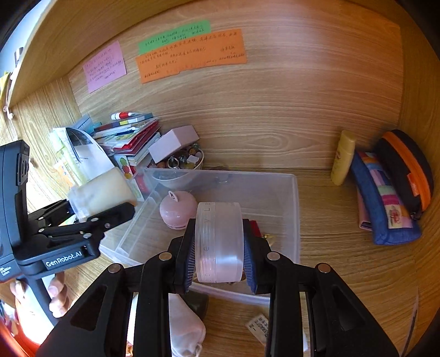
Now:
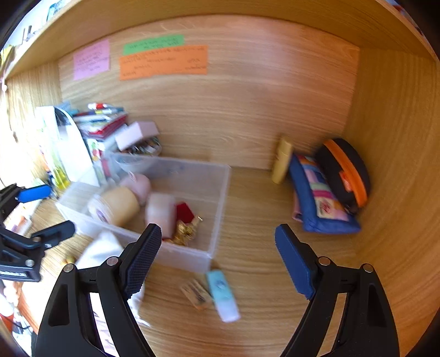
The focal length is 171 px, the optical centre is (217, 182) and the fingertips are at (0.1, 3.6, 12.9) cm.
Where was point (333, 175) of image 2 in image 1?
[401, 178]
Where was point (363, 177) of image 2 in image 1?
[429, 178]
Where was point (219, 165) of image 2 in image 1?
[281, 174]
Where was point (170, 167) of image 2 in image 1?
[218, 178]
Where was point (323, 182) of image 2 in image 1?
[389, 183]
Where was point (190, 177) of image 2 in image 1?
[244, 189]
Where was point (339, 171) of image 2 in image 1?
[407, 173]
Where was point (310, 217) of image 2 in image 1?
[381, 229]
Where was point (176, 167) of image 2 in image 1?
[225, 178]
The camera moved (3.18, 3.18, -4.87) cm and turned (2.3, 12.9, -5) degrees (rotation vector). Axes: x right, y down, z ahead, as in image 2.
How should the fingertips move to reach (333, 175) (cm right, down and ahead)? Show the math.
In image 1: (401, 178)
Lens distortion: too large to triangulate
Depth by eye ≈ 24.2 cm
Right of the camera ≈ 20.0 cm
Down from the camera ≈ -1.2 cm
Offset = (right, down, depth) - fingertips = (20.0, -1.2, 24.2) - (0.1, 3.6, 12.9) = (19.9, -4.8, 11.3) cm
Between the fingers? no
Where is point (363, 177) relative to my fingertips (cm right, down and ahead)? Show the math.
In image 1: (429, 178)
Lens distortion: too large to triangulate
Depth by eye ≈ 19.7 cm
Right of the camera ≈ 23.5 cm
Down from the camera ≈ -0.9 cm
Offset = (right, down, depth) - fingertips = (23.5, -0.9, 19.7) - (0.1, 3.6, 12.9) = (23.4, -4.5, 6.8) cm
Between the fingers? no
